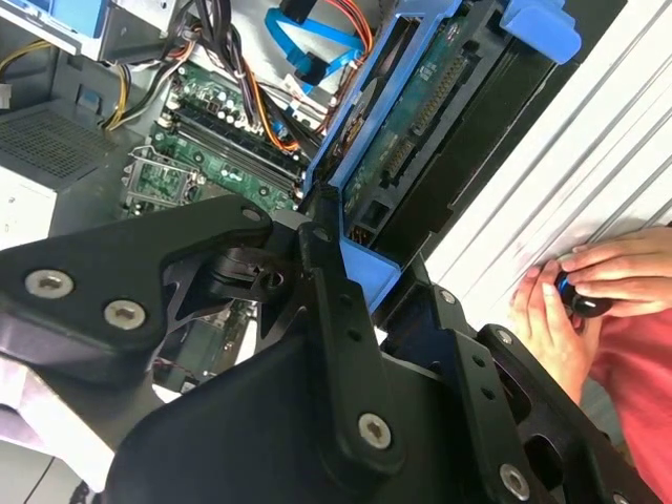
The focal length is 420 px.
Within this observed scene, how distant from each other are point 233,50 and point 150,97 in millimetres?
126

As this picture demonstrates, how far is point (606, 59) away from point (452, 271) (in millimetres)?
264

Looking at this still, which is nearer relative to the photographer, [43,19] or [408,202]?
[408,202]

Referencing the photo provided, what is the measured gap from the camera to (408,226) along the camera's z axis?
12.8 cm

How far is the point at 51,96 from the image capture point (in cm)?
41.7

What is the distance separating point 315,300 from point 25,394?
50 mm

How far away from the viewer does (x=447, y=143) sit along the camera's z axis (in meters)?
0.118

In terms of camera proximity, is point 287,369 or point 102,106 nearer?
point 287,369

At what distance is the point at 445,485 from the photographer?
0.223ft

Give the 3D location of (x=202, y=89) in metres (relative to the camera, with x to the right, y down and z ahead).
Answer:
(-0.127, -0.155, 0.399)

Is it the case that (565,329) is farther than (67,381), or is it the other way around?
(565,329)

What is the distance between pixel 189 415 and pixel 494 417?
0.055 metres

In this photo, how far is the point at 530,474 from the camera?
0.070 m

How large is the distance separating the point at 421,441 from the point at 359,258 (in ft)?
0.188

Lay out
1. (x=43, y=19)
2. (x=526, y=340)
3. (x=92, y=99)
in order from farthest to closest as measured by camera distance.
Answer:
(x=526, y=340) → (x=92, y=99) → (x=43, y=19)

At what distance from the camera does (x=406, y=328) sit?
126mm

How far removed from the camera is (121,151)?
393mm

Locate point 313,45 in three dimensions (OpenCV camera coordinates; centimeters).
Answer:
(-2.0, -19.4, 39.3)

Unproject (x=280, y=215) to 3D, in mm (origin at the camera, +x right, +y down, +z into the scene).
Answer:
(-16, -10, 123)

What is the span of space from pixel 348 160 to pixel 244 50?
303 millimetres

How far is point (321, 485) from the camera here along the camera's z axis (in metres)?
0.060

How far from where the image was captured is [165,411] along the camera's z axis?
0.060 metres

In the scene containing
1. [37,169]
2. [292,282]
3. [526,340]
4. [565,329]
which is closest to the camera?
[292,282]
